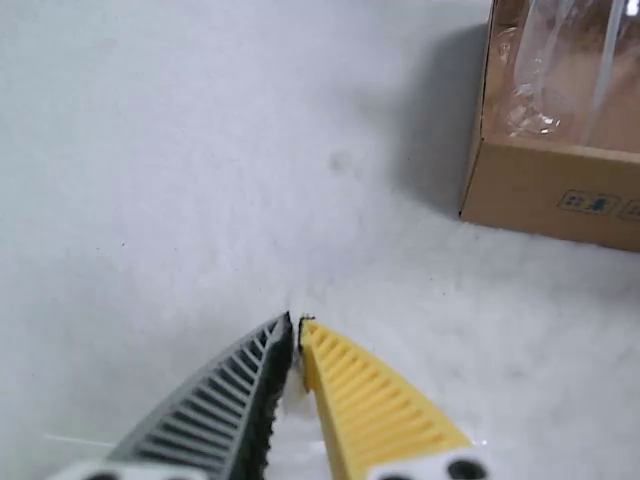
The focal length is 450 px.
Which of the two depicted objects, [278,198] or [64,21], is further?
[64,21]

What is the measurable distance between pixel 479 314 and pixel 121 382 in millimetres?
147

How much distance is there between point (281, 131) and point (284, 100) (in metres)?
0.02

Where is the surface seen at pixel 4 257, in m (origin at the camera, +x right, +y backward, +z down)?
(-0.158, -0.225, 0.007)

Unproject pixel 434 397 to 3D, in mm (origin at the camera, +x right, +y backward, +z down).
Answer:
(42, -167, 57)

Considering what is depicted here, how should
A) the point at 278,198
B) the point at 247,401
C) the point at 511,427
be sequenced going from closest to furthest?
the point at 247,401 < the point at 511,427 < the point at 278,198

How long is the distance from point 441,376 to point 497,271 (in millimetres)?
51

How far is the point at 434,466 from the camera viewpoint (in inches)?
3.01

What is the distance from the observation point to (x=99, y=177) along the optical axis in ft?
0.80

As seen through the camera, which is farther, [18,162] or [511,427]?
[18,162]

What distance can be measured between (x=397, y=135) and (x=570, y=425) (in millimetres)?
148

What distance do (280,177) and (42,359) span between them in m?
0.13

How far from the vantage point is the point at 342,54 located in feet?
0.88

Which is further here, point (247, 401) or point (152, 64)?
point (152, 64)

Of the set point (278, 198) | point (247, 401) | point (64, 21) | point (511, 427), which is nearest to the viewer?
point (247, 401)

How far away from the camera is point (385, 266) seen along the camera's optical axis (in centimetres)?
19.6

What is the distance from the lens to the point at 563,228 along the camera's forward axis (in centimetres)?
18.6

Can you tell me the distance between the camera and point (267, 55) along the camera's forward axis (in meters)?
0.28

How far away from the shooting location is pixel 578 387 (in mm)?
162

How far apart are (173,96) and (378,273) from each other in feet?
0.55

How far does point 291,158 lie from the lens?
0.23 m

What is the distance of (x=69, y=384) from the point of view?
0.19 metres

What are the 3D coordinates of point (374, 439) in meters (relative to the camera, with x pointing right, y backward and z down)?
(0.010, -0.087, 0.038)
